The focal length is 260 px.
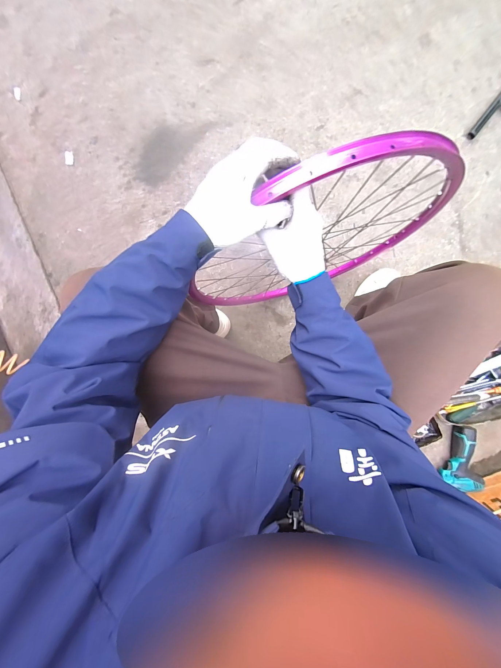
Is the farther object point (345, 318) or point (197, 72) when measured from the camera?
point (197, 72)

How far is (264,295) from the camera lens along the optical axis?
807 mm

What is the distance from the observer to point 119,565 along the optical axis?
17.0 cm

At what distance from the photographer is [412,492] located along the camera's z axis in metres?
0.23

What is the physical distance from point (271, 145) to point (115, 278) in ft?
0.82

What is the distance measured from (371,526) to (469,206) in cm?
104.5

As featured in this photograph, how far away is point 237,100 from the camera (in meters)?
0.88

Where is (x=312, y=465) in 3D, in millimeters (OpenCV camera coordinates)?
(56, 119, 233)

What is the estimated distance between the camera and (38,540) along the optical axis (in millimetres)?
162

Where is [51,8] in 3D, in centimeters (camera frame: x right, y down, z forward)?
(-71.9, -117.8, 92.5)

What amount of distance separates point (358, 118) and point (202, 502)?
113.6 centimetres

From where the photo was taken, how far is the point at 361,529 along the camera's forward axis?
0.602 ft

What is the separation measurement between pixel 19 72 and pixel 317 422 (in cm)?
151.2

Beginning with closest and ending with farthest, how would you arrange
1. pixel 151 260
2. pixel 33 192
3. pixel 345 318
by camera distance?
pixel 151 260
pixel 345 318
pixel 33 192

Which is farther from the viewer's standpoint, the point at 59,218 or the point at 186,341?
the point at 59,218

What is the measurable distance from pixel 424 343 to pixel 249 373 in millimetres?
266

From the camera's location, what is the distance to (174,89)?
34.94 inches

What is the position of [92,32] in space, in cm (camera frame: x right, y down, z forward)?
(-56.3, -107.2, 90.9)

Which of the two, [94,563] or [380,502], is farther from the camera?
[380,502]

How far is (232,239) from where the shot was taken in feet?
1.11

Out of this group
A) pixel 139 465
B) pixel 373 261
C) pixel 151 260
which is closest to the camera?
pixel 139 465

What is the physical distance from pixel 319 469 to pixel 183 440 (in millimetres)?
132

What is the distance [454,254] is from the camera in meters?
0.82
